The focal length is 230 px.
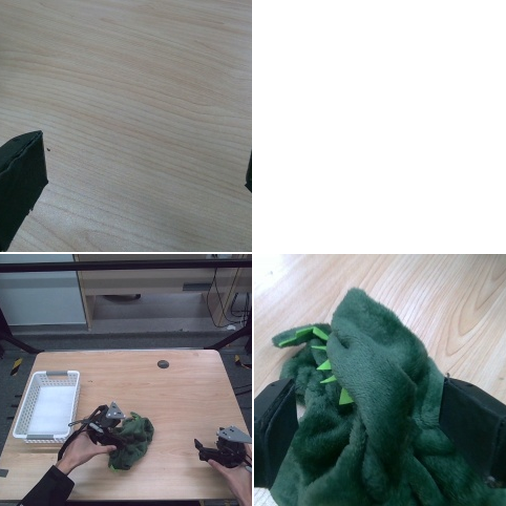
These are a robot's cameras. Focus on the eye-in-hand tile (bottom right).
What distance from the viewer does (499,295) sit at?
10.51 inches

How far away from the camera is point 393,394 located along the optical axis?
0.105 metres

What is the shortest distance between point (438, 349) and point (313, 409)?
143 mm

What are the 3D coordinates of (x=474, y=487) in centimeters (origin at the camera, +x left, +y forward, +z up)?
(-4.1, 10.6, -4.7)

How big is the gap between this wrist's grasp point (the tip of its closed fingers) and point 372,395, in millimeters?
7

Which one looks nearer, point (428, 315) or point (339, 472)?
point (339, 472)

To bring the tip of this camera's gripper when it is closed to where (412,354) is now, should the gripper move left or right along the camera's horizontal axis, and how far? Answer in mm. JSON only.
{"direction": "right", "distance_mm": 24}

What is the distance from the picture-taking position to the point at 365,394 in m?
0.107

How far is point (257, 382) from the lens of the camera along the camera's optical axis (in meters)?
0.192

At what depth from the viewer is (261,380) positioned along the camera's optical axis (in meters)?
0.194

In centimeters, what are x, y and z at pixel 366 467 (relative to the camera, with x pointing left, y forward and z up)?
(0.6, 10.5, -4.1)

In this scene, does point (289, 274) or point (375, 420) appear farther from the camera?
point (289, 274)

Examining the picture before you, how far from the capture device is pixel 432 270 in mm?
270

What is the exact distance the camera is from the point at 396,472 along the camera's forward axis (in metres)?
0.110

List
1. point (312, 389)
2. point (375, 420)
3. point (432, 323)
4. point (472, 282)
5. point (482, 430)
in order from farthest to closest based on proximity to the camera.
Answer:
point (472, 282)
point (432, 323)
point (312, 389)
point (375, 420)
point (482, 430)

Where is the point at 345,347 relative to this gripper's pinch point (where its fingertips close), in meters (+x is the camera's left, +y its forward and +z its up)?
(0.009, -0.002, 0.024)

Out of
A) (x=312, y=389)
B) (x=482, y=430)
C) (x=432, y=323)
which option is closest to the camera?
(x=482, y=430)

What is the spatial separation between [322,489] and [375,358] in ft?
0.189

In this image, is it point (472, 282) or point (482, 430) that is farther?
point (472, 282)

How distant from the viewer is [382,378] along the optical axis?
0.098 m

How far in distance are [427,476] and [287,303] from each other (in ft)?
0.680

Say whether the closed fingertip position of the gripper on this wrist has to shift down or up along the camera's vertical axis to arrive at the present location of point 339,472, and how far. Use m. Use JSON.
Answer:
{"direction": "down", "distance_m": 0.036}

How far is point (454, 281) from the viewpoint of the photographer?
0.877ft

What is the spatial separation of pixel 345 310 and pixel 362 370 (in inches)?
2.17

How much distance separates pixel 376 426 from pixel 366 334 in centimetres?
4.5

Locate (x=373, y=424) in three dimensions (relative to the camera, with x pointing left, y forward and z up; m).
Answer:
(0.003, 0.103, -0.020)

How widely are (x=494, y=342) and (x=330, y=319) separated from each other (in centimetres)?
16.4
